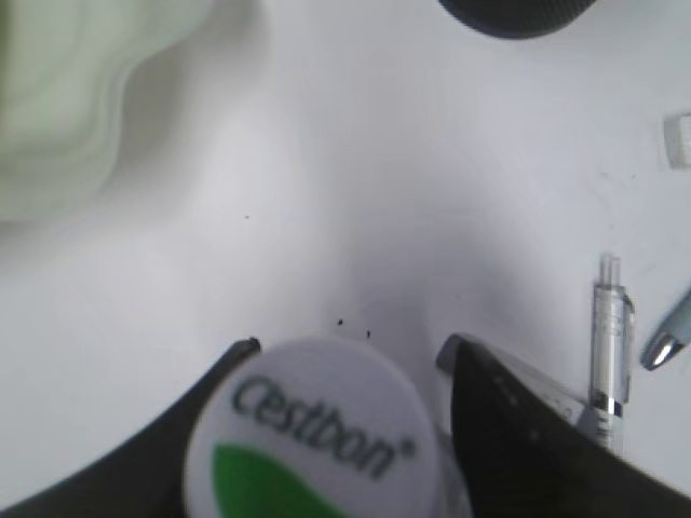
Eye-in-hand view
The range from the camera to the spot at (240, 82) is 21.0 centimetres.
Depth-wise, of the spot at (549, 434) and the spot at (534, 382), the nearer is the spot at (549, 434).
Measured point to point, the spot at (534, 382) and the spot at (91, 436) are 17.7 centimetres apart.
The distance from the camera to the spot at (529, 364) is 21.7 centimetres.
